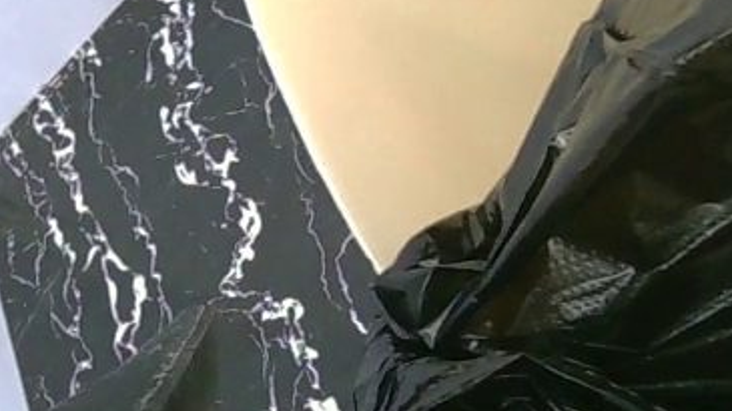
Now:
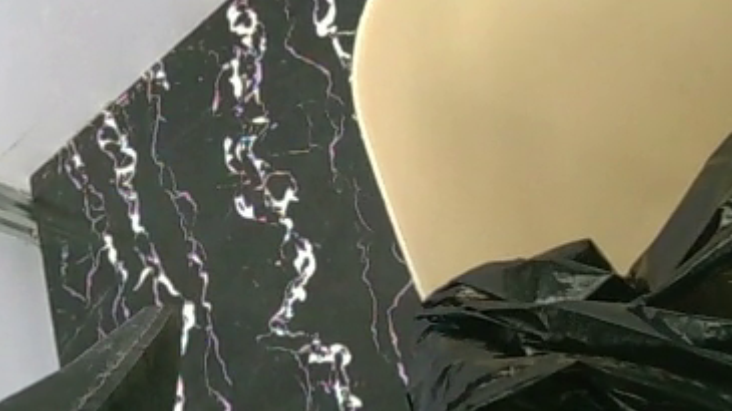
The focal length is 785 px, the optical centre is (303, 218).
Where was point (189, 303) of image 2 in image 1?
[139, 277]
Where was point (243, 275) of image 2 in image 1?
[190, 242]
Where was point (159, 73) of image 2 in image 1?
[90, 50]
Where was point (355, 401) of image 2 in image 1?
[312, 353]
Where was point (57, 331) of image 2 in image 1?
[9, 321]
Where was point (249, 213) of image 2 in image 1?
[191, 179]
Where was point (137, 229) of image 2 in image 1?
[81, 209]
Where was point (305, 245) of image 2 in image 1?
[249, 204]
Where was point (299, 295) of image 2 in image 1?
[247, 255]
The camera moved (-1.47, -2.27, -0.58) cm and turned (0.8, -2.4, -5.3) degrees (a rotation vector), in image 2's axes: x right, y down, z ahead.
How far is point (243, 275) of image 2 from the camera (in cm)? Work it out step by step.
In image 1: (190, 242)
Lens distortion: small
Corrected for the turn = (190, 242) rotated by (-0.8, 2.4, 5.3) degrees = (221, 244)
Disparity in y = 244 - 275 = -31 px
Pixels from centre = 244 - 218 = 26 px
Depth = (focal length · move down - pixels from centre · move ahead) / disparity = (785 · (-2.27) - 26 · (-0.58)) / (-31) = (-1781.95 - (-15.08)) / (-31) = -1766.87 / (-31) = 57.0 cm
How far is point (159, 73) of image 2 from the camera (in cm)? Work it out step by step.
In image 1: (90, 50)
Lens distortion: small
Corrected for the turn = (90, 50) rotated by (-0.8, 2.4, 5.3) degrees = (141, 46)
Disparity in y = 46 - 73 = -27 px
Pixels from centre = 46 - 218 = -172 px
Depth = (focal length · move down - pixels from centre · move ahead) / disparity = (785 · (-2.27) - (-172) · (-0.58)) / (-27) = (-1781.95 - 99.76) / (-27) = -1881.71 / (-27) = 69.7 cm
